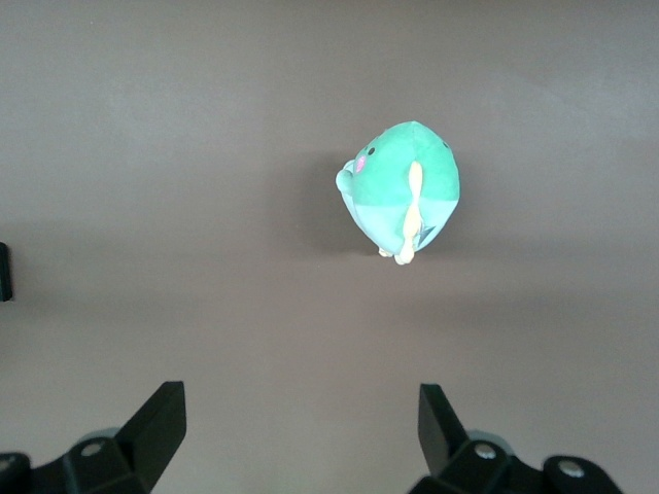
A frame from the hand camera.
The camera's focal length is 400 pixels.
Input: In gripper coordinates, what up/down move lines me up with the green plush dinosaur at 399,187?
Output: 0.091 metres up
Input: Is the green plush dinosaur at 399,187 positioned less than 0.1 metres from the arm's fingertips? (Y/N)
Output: N
